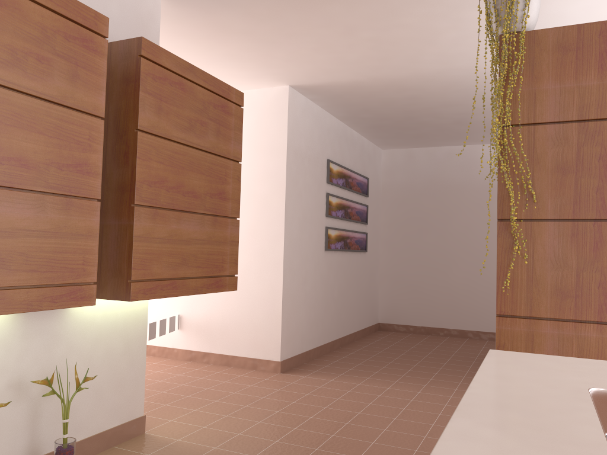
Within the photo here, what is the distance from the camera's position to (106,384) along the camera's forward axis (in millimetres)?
2701

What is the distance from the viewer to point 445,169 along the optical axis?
6.97m

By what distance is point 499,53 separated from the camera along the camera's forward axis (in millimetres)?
2255

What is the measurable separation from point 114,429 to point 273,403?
117 cm

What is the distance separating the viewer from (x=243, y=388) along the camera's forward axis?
3953mm

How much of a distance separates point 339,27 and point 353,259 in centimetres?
331

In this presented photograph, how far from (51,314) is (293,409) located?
1721 millimetres

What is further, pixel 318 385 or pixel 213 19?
pixel 318 385

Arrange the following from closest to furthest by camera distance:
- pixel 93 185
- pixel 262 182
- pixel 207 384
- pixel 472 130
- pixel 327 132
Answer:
pixel 93 185 < pixel 207 384 < pixel 262 182 < pixel 327 132 < pixel 472 130

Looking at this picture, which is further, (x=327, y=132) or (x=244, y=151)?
(x=327, y=132)

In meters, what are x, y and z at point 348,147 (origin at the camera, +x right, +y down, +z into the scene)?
(0.51, -0.92, 6.04)

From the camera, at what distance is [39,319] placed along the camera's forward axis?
7.66ft

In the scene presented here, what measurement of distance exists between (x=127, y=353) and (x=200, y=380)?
1.44 meters

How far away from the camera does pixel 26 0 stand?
1850 millimetres

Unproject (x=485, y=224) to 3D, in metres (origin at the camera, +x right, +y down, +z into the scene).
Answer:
(2.32, -0.04, 6.73)

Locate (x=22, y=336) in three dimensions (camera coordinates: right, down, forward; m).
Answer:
(-1.21, 0.47, 2.26)

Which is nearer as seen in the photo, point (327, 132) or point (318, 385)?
point (318, 385)

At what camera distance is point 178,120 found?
8.62 feet

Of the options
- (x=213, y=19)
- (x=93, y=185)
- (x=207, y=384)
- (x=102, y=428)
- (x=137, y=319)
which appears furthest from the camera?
(x=207, y=384)

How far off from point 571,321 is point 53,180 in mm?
2084

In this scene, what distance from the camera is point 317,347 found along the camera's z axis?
522cm

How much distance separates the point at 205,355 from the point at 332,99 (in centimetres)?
266

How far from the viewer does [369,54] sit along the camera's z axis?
383cm
